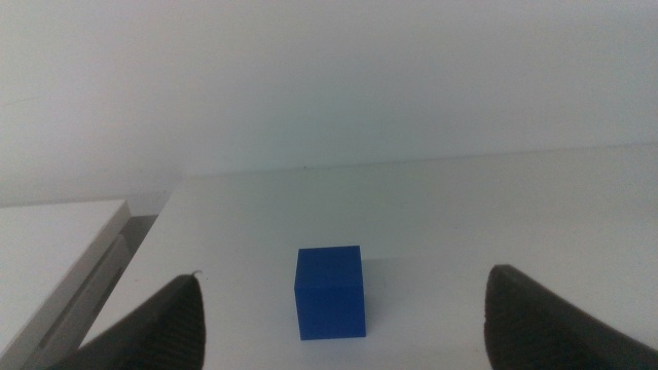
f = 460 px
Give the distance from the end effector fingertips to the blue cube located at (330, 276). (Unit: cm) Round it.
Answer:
23cm from the fingertips.
